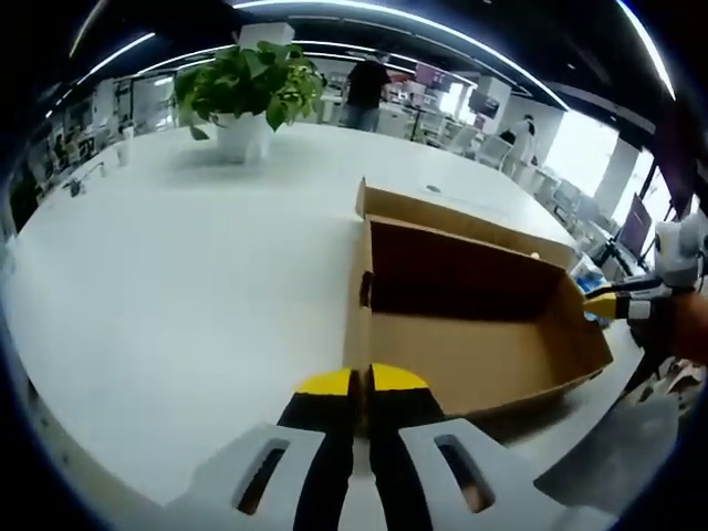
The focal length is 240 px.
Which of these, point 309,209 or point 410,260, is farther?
point 309,209

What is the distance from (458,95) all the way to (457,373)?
6.387 metres

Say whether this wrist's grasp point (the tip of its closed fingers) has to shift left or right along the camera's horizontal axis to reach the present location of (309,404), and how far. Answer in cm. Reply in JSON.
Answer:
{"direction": "left", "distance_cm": 1.8}

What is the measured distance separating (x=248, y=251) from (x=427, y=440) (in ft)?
0.913

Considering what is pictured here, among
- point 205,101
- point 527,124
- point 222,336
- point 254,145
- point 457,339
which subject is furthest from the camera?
point 527,124

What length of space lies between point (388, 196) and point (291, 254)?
15.9 centimetres

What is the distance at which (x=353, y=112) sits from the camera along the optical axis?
7.694 ft

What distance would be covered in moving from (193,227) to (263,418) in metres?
0.282

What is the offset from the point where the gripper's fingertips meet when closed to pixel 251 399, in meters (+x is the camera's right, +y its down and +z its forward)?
(-0.087, 0.059, 0.025)

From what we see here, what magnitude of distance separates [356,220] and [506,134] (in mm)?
3383

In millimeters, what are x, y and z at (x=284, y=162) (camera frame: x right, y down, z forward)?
(-188, -245, 502)

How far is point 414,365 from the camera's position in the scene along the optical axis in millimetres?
189

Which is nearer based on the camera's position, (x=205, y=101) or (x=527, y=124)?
(x=205, y=101)

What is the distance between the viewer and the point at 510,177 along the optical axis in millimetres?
2854

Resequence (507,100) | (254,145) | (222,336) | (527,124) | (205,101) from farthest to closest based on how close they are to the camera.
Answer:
(507,100) → (527,124) → (254,145) → (205,101) → (222,336)

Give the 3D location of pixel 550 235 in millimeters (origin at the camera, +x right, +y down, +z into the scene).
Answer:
(612, -94, 578)

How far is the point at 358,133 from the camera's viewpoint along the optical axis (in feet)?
2.910

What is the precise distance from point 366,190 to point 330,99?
302.0cm

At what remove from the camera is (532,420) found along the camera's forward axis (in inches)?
5.90

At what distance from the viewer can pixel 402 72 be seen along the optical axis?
4.498 m

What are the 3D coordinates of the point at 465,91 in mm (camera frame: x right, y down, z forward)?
(2548, -4298, 4224)

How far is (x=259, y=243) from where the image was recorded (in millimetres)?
282

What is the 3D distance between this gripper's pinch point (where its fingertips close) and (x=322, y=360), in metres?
0.083

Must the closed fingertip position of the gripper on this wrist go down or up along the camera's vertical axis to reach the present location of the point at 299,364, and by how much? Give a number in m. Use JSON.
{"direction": "down", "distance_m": 0.037}

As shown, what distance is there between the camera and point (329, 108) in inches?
107.30

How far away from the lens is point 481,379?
0.186m

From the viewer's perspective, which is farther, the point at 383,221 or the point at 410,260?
the point at 410,260
